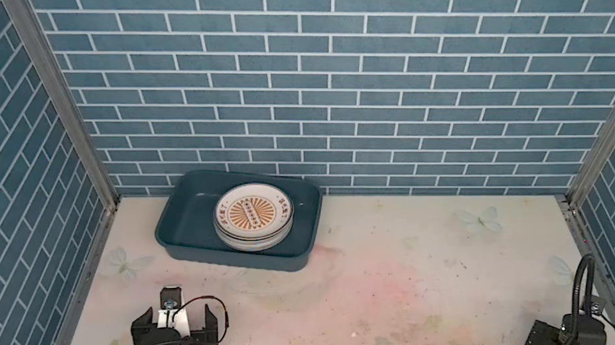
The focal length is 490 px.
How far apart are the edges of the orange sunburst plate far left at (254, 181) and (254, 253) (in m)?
0.193
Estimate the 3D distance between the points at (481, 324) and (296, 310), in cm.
39.0
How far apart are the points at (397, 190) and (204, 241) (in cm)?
50.9
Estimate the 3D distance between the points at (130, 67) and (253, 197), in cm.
38.1
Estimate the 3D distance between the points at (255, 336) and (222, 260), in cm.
21.7
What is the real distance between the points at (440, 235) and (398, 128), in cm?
27.6
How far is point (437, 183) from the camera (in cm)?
125.7
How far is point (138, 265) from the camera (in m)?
1.117
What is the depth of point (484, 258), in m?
1.128
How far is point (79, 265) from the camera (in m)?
1.157
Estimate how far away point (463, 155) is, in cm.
118.3
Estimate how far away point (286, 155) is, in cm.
118.8
